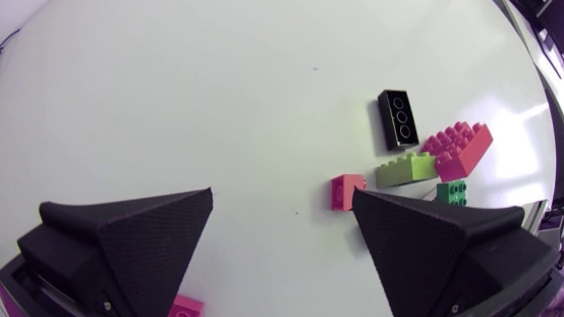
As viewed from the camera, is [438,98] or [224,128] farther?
[438,98]

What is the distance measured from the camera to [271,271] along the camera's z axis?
198 millimetres

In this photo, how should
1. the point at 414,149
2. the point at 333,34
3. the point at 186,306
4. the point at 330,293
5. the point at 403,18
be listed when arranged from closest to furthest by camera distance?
the point at 186,306
the point at 330,293
the point at 414,149
the point at 333,34
the point at 403,18

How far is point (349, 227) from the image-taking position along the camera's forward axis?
0.701ft

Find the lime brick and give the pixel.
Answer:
(406, 168)

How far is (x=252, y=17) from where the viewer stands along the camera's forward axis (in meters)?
0.251

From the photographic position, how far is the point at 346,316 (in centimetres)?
19.4

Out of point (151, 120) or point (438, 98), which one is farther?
point (438, 98)

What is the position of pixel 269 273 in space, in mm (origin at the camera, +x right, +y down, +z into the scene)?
(-12, 108, 197)

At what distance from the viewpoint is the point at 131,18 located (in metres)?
0.235

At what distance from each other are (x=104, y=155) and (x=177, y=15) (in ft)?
0.657

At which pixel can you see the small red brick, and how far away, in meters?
(347, 190), 0.188 meters

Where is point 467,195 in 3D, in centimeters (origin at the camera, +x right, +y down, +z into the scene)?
(25.0, 5.7, 23.6)

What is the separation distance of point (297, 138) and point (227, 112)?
74mm

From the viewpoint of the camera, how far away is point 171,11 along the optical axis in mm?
243

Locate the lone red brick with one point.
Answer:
(185, 314)

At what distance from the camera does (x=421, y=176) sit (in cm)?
16.5

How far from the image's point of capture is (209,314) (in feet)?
0.596

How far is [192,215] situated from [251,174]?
0.398 ft

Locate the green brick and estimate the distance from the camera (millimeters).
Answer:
[452, 190], 185 millimeters

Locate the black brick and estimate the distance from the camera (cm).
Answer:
(398, 118), 22.8 cm

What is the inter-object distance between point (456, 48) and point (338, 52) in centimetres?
25.8

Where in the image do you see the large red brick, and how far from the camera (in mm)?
(458, 149), 143 mm
